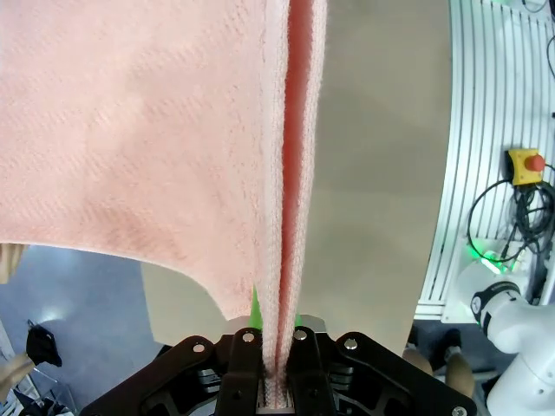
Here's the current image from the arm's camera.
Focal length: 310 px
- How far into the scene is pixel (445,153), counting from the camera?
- 49.7 centimetres.
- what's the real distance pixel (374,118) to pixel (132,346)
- 210.9 centimetres.
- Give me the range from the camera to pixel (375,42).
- 46.4 centimetres.
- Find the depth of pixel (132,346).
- 188.6 centimetres.
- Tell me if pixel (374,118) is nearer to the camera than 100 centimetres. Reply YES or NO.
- YES.
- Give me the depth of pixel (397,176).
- 52.1 centimetres.
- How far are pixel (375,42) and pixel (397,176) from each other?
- 23.9 centimetres.
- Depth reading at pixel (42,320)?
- 201.4 centimetres.
